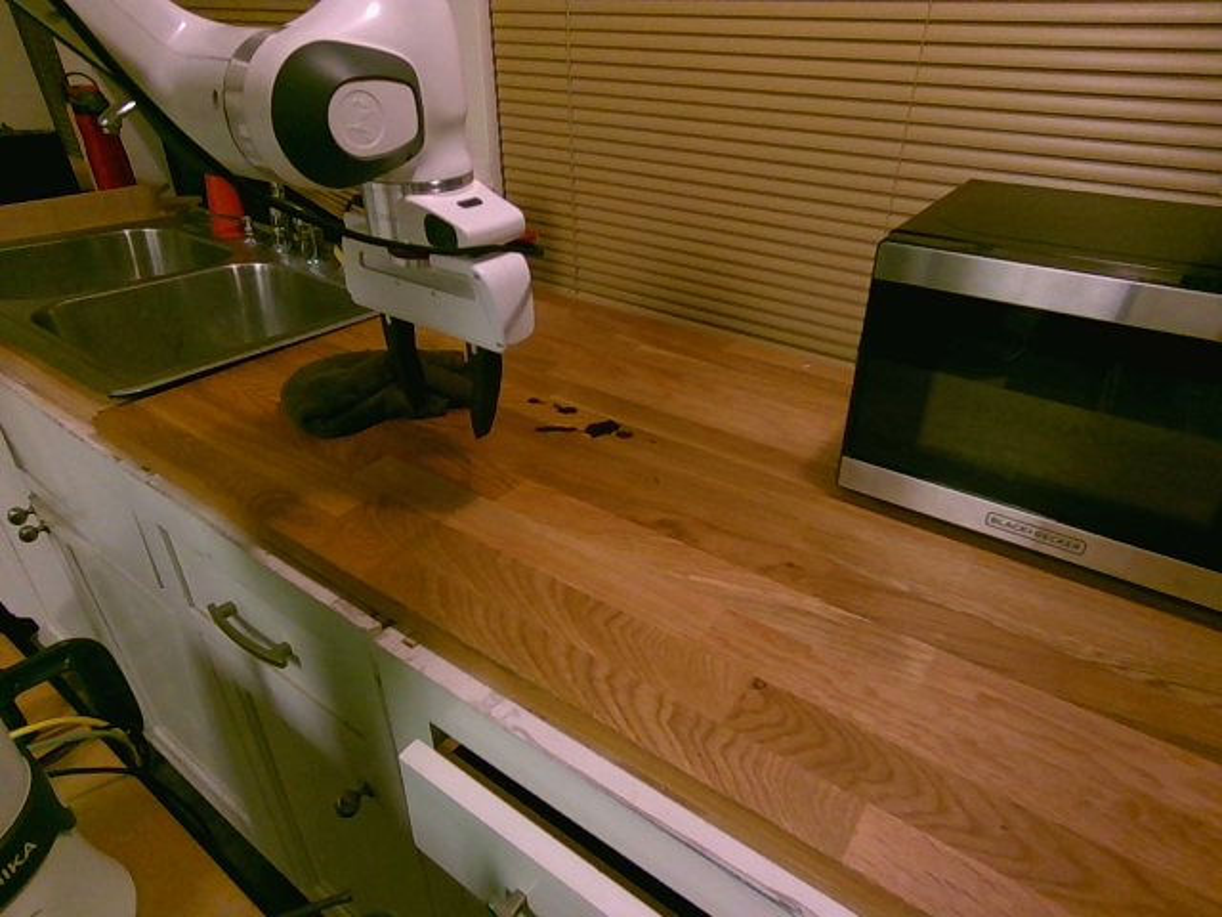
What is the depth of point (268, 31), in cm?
46.5
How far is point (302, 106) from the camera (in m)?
0.449
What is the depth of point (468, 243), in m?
0.543
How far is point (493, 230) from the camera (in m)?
0.555
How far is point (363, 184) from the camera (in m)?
0.566
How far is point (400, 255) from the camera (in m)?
0.595
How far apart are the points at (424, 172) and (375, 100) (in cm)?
7.7
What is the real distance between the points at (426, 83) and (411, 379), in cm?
26.2
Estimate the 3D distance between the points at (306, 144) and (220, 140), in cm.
7.5
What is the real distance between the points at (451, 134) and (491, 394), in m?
0.208
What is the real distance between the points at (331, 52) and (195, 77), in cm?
10.0
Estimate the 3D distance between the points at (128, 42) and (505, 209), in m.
0.251
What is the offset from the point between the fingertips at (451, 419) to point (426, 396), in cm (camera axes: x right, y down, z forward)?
-2.8, -2.3, 2.1
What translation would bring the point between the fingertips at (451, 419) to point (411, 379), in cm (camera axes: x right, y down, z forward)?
-3.7, -3.7, 0.0
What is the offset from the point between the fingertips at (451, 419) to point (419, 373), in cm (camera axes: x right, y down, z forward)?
-3.1, -4.3, 0.5
